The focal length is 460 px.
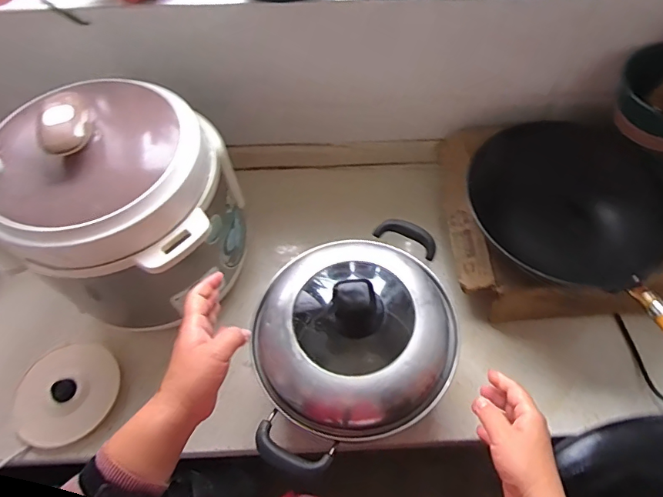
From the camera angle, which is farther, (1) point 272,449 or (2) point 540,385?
(2) point 540,385

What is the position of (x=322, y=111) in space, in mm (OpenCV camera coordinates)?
(-17, -281, 940)

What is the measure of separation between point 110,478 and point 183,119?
0.414 meters

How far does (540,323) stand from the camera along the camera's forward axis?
0.748 metres

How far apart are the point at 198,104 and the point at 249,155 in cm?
12.4

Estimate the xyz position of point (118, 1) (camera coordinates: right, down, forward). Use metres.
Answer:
(-0.306, -0.357, 0.685)

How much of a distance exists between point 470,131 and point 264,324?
516mm

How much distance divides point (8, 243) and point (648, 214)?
0.856 metres

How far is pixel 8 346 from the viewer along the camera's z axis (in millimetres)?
814

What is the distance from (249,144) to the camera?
35.06 inches

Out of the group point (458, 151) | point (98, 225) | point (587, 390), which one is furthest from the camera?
point (458, 151)

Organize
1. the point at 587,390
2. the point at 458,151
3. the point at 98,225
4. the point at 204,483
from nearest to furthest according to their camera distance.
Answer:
the point at 204,483 < the point at 98,225 < the point at 587,390 < the point at 458,151

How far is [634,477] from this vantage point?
576 millimetres

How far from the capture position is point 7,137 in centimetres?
60.7

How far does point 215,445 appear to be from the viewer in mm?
693

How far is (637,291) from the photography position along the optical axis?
1.924ft

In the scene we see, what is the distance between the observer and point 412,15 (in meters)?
0.837

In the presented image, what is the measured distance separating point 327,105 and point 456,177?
0.309 metres

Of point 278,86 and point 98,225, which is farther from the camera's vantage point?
point 278,86

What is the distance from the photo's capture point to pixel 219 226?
2.172 ft

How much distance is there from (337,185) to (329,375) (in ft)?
1.556

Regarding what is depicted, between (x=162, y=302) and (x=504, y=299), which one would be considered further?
(x=162, y=302)

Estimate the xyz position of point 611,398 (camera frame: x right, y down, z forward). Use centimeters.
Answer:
(42.6, 22.8, 67.3)
